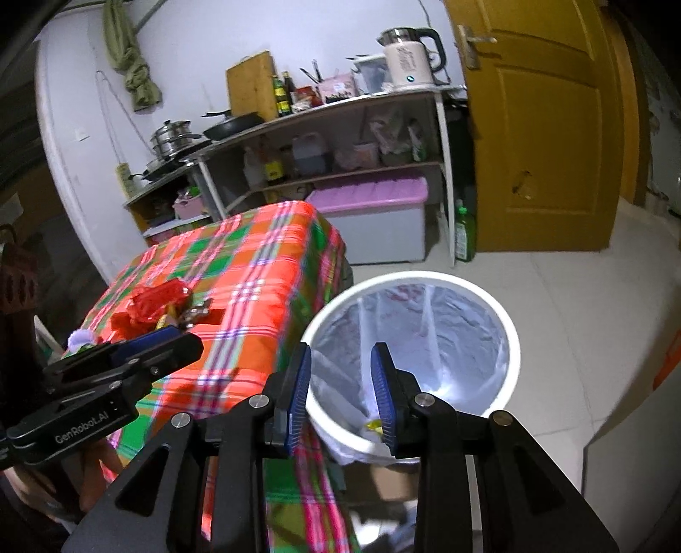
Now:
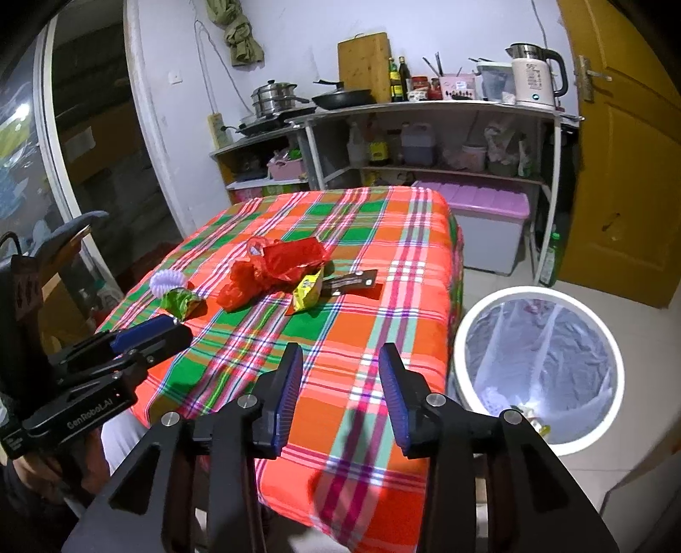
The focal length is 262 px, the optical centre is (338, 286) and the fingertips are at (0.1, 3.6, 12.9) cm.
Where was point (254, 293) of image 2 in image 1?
[135, 338]
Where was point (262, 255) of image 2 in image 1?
[134, 305]
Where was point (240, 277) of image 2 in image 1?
[119, 327]
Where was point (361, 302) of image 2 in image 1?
[205, 329]
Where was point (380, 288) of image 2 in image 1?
[222, 313]
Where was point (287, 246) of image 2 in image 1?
[153, 292]
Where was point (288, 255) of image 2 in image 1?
[154, 299]
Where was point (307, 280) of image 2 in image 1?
[161, 319]
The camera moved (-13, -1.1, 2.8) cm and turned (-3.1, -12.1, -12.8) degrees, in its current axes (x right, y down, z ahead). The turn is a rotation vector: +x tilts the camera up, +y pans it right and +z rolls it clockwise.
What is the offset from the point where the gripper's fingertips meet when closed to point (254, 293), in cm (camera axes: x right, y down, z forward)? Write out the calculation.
In image 1: (135, 338)
Lens distortion: too large to triangulate
Depth by eye ≈ 32.0 cm
Right of the camera ≈ -10.7 cm
Down from the camera ≈ 1.0 cm
Offset = (right, down, depth) - fingertips = (-10.7, 1.0, 32.0) - (0.1, 3.6, 12.9) = (-10.8, -2.6, 19.1) cm
Between the fingers? no
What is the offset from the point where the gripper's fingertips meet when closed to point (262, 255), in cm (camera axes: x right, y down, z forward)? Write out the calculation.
In image 1: (134, 305)
Lens distortion: too large to triangulate
Depth by eye ≈ 31.2 cm
Right of the camera ≈ -9.4 cm
Down from the camera ≈ -3.7 cm
Offset = (right, down, depth) - fingertips = (-9.4, -3.7, 31.2) - (0.1, 3.6, 12.9) = (-9.5, -7.3, 18.3) cm
Between the fingers? no
